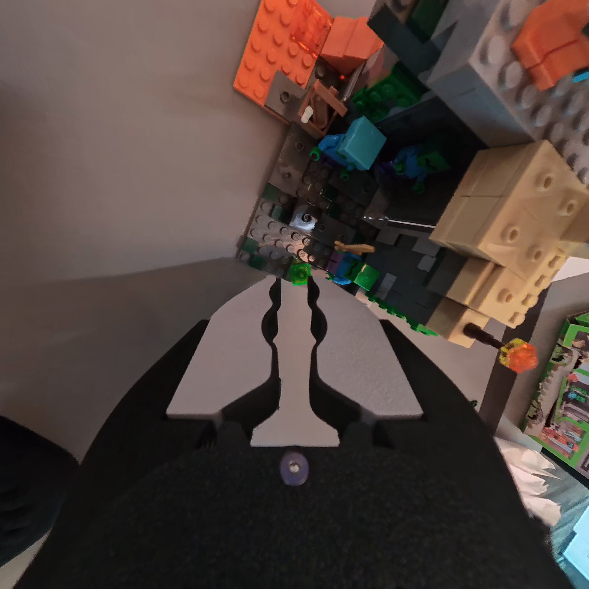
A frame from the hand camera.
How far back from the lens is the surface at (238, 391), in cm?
6.8

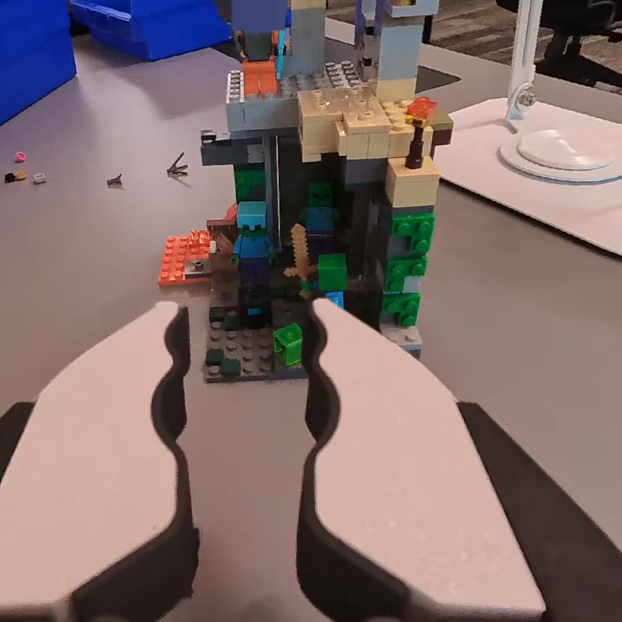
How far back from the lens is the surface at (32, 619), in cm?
5.6

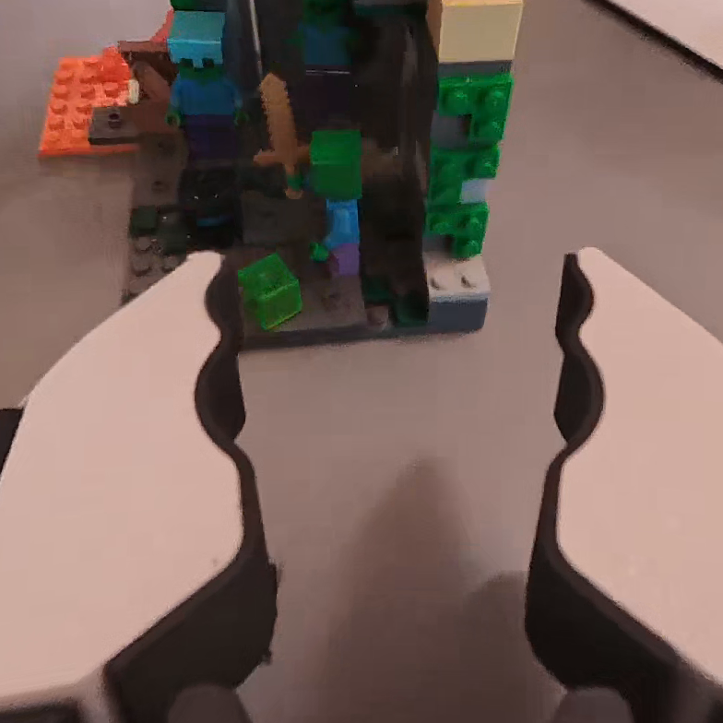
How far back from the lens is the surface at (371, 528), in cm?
17.4

